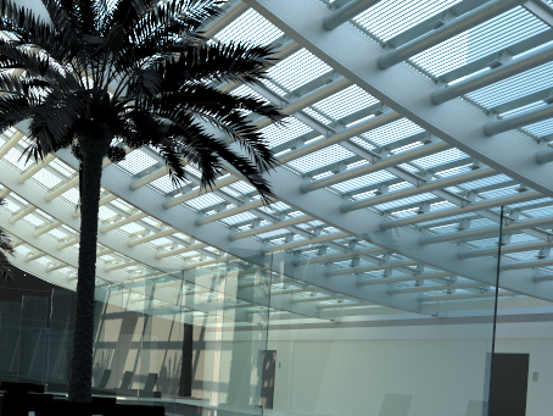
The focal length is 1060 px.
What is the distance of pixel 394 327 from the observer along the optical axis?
8846 mm

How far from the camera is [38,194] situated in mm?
31524

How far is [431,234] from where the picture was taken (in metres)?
8.52

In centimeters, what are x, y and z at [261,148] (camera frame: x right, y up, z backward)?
(-22, 78, -1467)

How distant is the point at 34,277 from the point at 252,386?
34.2 metres

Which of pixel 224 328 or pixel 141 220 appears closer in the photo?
pixel 224 328

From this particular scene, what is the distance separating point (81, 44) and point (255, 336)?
456 centimetres

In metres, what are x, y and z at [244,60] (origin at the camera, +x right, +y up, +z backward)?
(-0.41, 1.75, -13.25)

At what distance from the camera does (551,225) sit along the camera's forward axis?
2022 centimetres

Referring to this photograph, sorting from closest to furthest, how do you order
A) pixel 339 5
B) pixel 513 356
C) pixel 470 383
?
1. pixel 470 383
2. pixel 339 5
3. pixel 513 356

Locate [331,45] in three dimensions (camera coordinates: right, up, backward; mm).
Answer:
(725, 2160, -15126)

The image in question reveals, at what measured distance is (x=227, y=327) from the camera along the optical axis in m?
11.0

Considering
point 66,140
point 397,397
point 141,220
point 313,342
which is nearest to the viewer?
point 397,397

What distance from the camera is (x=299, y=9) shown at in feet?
49.1

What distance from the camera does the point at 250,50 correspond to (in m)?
14.2

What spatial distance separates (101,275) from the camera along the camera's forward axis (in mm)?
38219

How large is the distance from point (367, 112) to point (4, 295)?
28722mm

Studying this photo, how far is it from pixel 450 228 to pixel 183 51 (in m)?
6.82

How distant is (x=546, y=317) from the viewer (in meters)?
25.8

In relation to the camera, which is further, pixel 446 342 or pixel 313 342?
pixel 313 342

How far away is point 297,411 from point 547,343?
16612mm

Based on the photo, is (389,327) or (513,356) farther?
(513,356)

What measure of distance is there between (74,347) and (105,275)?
2486cm
